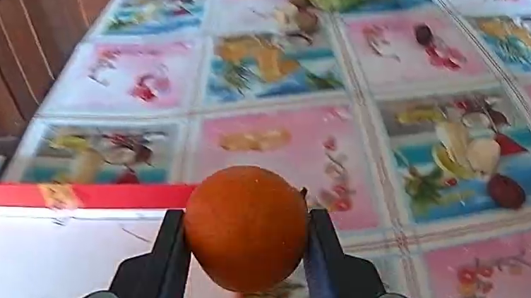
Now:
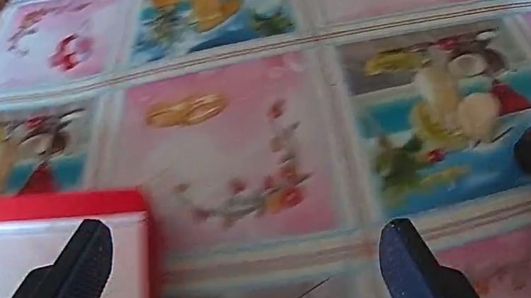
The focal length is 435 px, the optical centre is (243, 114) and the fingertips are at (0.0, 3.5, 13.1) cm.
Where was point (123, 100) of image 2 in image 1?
[200, 128]
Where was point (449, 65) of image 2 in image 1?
[462, 120]
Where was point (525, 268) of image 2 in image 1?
[520, 260]
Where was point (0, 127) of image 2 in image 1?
[84, 138]
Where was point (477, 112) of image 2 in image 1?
[483, 153]
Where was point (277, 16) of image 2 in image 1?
[328, 76]
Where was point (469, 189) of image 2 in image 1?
[475, 206]
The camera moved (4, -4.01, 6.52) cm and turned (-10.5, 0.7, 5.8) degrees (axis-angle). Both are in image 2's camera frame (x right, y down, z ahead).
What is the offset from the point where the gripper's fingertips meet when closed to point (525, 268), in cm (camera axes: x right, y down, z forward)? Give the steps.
Match in image 1: (520, 260)
Lens distortion: large, but it has little effect on this depth
Without the rotation = (520, 260) rotated by (10.5, -0.7, -5.8) degrees = (511, 148)
Disparity in y = 148 - 268 = -120 px
Pixels from centre = 148 - 114 = 34 px
Depth = (focal length × move down - pixels from centre × move ahead) / disparity = (435 × (-4.01) - 34 × 6.52) / (-120) = (-1744.35 - 221.68) / (-120) = -1966.03 / (-120) = 16.4 cm
Right of the camera ≈ 13.3 cm
Down from the camera ≈ 7.2 cm
From the fingertips = (right, down, depth) - fingertips = (13.3, 7.2, 16.4) - (0.0, 3.5, 13.1) = (13.3, 3.7, 3.3) cm
Between the fingers? no
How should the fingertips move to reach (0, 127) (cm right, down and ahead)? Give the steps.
Match in image 1: (84, 138)
Lens distortion: too large to triangulate
Estimated depth ≈ 28.8 cm
Right of the camera ≈ -18.1 cm
Down from the camera ≈ 1.0 cm
From the fingertips = (right, down, depth) - fingertips = (-18.1, 1.0, 28.8) - (0.0, 3.5, 13.1) = (-18.1, -2.5, 15.7) cm
Between the fingers? no
